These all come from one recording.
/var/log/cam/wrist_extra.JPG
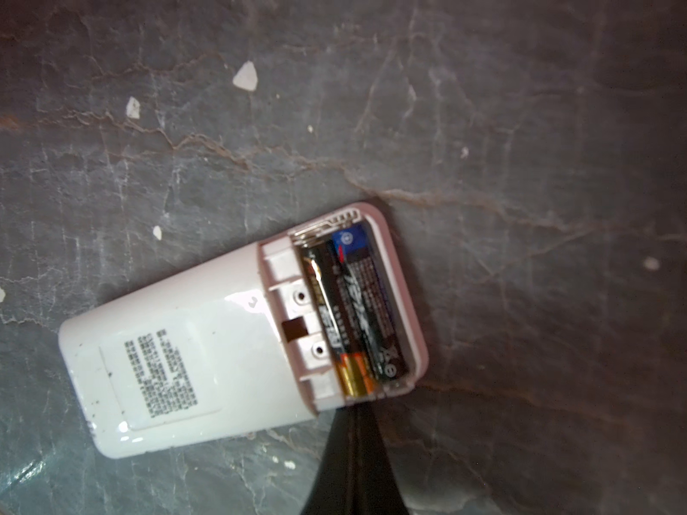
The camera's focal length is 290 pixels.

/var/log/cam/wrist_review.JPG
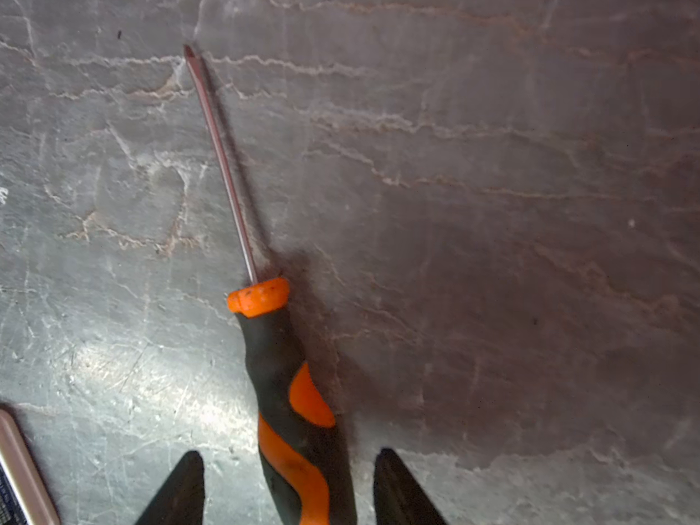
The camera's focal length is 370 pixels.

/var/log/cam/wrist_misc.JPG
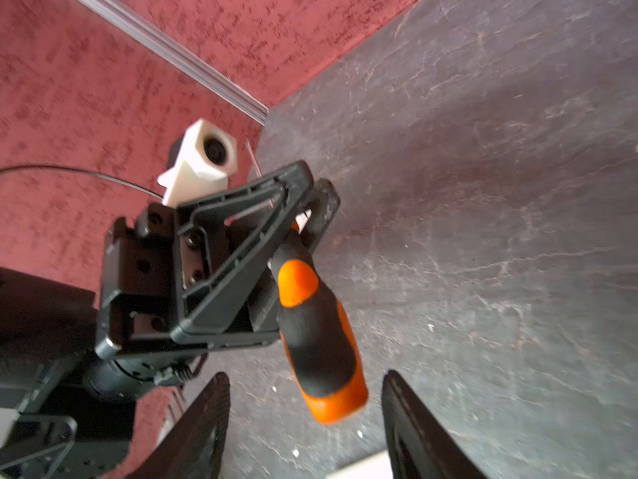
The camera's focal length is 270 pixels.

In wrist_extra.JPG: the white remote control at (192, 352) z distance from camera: 9.3cm
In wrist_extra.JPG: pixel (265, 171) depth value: 9.7cm
